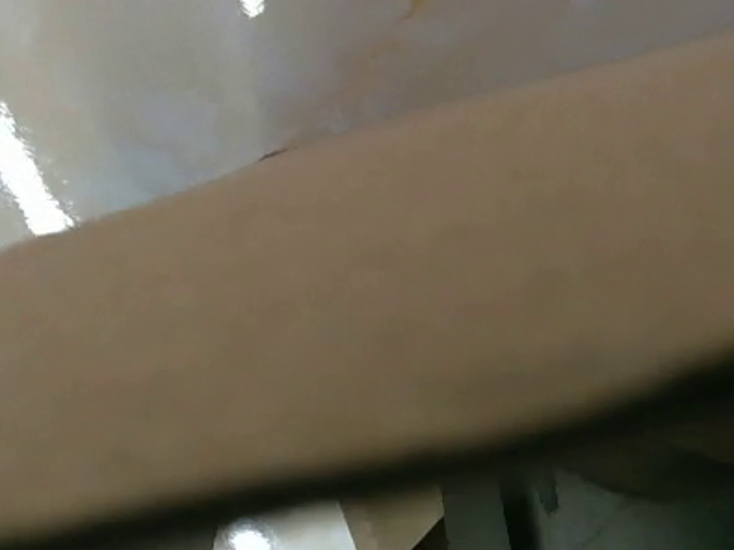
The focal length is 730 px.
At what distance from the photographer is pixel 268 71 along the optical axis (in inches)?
5.22

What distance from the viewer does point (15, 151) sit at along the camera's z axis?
0.136m

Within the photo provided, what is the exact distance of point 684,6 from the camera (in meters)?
0.133

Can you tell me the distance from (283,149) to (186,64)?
0.079 ft

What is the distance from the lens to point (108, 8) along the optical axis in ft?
0.413

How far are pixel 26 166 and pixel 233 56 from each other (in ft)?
0.152

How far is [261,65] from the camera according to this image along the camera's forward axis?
0.433 feet

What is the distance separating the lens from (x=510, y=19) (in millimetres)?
132

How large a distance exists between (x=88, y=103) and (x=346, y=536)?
117 millimetres

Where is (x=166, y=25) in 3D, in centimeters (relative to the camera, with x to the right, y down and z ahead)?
(-3.7, -4.6, 12.8)

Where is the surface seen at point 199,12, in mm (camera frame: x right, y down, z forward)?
(-30, -48, 127)

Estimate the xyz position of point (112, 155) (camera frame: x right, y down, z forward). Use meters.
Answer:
(-0.049, -0.023, 0.137)

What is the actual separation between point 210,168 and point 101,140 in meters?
0.022

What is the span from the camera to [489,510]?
9.7cm

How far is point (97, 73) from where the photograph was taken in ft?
0.428

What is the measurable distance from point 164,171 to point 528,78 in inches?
2.83

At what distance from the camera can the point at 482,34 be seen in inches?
5.22
